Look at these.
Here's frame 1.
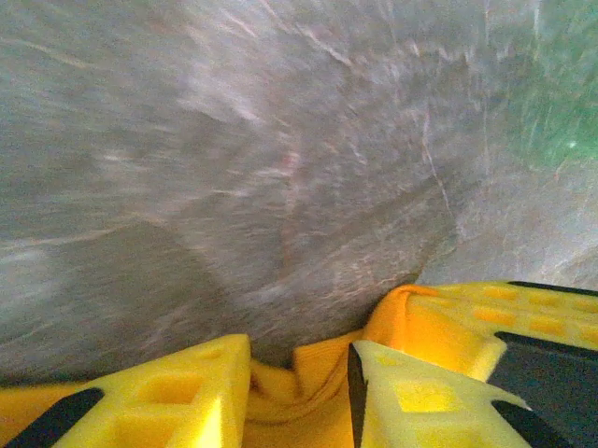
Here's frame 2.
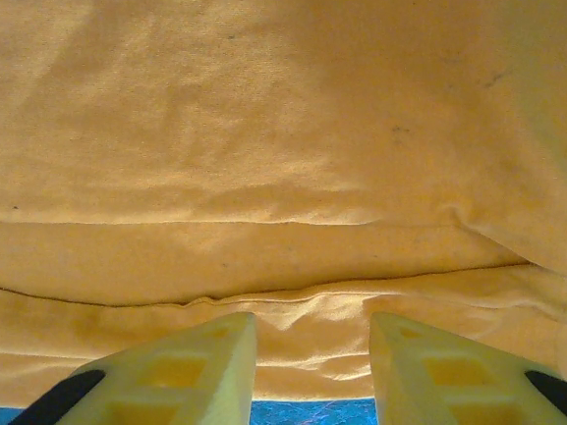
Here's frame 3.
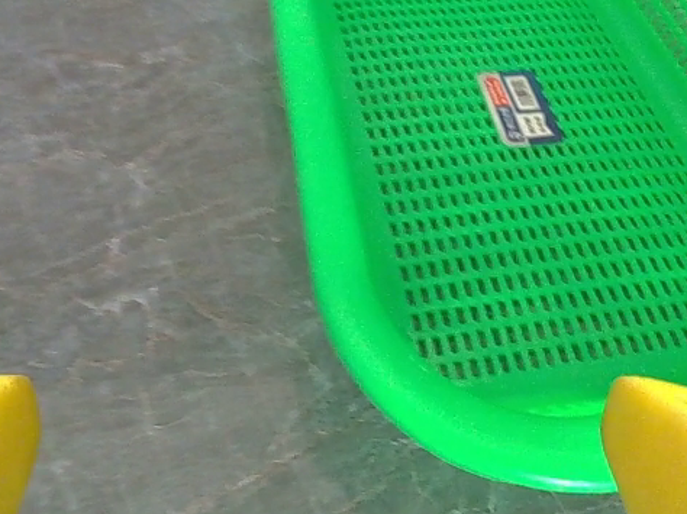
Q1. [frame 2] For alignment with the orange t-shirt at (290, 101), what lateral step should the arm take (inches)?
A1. 0.4 inches left

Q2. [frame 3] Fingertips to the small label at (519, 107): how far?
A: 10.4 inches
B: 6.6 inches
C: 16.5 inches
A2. A: 10.4 inches

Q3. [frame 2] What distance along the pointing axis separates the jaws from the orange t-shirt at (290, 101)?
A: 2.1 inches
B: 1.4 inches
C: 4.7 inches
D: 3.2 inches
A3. D: 3.2 inches

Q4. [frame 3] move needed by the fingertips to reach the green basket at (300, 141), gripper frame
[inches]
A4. 0.3 inches left, 0.3 inches up, 4.0 inches forward

